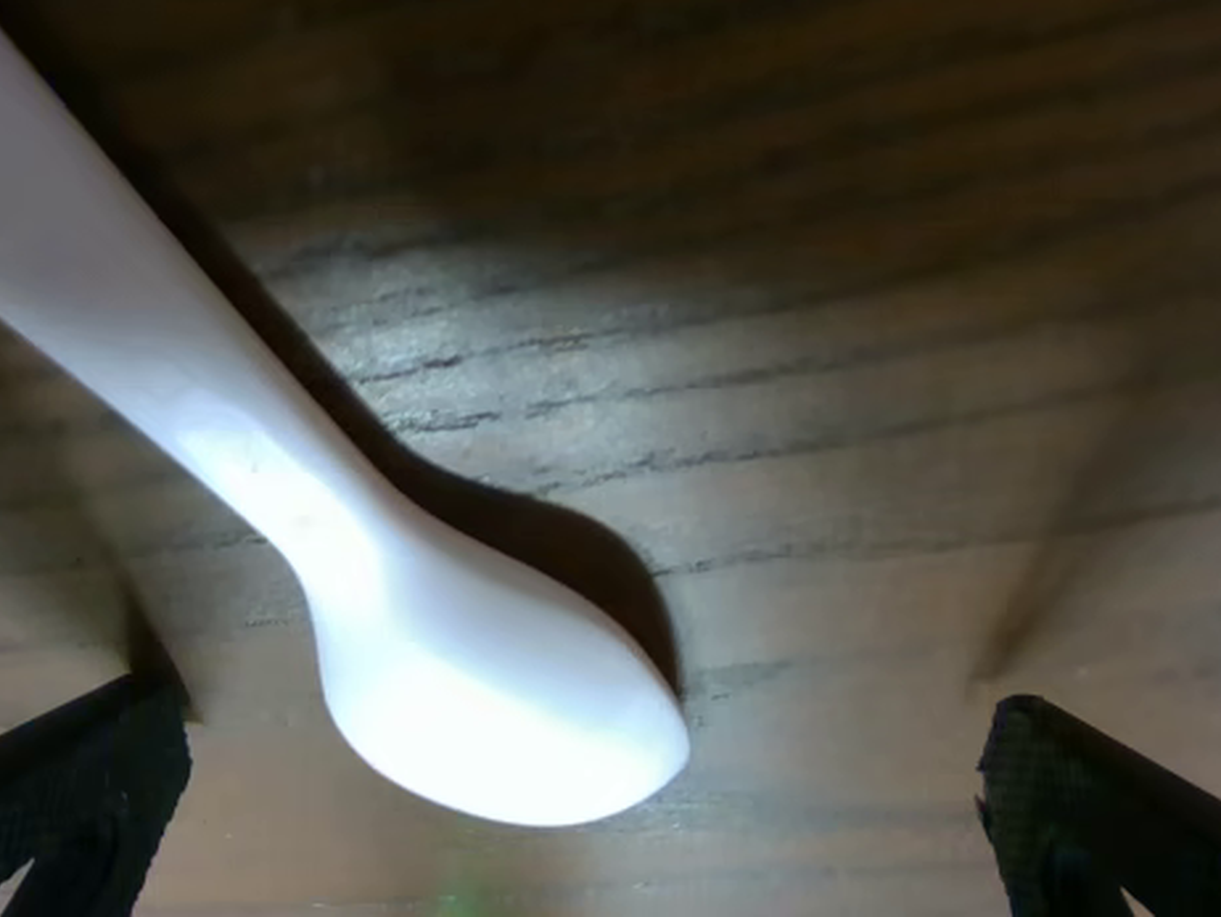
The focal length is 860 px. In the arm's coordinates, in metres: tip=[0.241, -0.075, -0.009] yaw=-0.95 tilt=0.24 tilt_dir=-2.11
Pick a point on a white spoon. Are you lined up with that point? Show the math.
White spoon: pixel (498, 696)
Spot straight below the gripper: (574, 752)
Error right in the image ~ -0.008 m
Error up in the image ~ 0.012 m
Image right, in the arm's axes = (cos(yaw), sin(yaw)) = (cos(-0.95), sin(-0.95)) = (0.582, -0.813)
Image up, in the arm's axes = (-sin(yaw), cos(yaw)) = (0.813, 0.582)
Move = error right * image right + error up * image up = -0.008 * (0.582, -0.813) + 0.012 * (0.813, 0.582) = (0.005, 0.013) m
Target = tip + move = (0.241, -0.075) + (0.005, 0.013) = (0.246, -0.062) m
Distance to move = sqrt(0.005**2 + 0.013**2) = 0.014 m
Lined up (within 0.02 m)? 0.014 < 0.02, so yes
